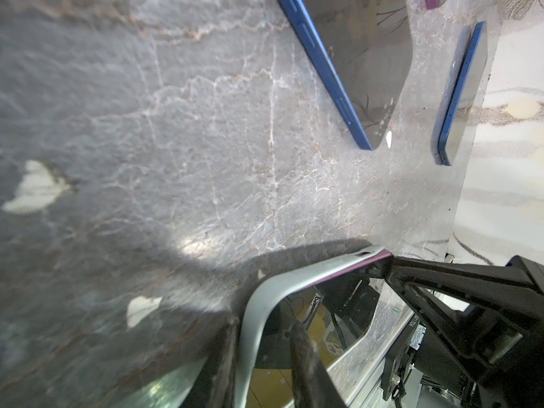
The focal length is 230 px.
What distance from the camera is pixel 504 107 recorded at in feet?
1.62

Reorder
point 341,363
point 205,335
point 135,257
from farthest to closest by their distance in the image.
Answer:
1. point 341,363
2. point 205,335
3. point 135,257

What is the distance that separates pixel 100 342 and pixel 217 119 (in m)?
0.07

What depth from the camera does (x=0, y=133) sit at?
0.04 metres

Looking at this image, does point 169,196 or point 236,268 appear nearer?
point 169,196

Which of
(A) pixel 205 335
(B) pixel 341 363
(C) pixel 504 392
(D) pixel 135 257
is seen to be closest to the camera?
(D) pixel 135 257

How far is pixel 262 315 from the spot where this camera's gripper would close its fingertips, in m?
0.01

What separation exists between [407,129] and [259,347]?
19.3 centimetres

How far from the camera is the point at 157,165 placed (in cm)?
6.3

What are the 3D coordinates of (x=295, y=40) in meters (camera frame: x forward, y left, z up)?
(0.089, -0.009, 0.060)

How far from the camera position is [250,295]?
4.00 inches

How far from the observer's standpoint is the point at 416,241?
298 millimetres

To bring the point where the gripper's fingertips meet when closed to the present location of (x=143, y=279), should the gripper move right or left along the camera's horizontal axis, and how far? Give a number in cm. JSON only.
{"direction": "left", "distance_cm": 3.3}

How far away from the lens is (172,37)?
5.9 centimetres

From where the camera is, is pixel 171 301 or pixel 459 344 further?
pixel 459 344

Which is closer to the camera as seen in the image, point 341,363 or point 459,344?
point 459,344

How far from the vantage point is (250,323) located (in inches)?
3.51

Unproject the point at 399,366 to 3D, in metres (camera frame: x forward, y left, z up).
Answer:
(0.327, -0.175, -0.210)

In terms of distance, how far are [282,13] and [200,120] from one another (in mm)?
50

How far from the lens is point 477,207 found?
540 millimetres

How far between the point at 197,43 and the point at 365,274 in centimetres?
15.6

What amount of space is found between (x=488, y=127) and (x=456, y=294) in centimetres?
53.5

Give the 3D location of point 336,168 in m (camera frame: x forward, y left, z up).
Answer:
(0.130, -0.036, 0.019)

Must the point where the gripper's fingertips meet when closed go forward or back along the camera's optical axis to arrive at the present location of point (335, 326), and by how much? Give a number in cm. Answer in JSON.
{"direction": "forward", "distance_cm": 4.7}

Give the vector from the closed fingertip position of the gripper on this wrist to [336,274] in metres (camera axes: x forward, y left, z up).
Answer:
(0.032, -0.040, 0.014)

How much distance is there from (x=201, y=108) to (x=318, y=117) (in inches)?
2.39

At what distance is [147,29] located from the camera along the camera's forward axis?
0.05m
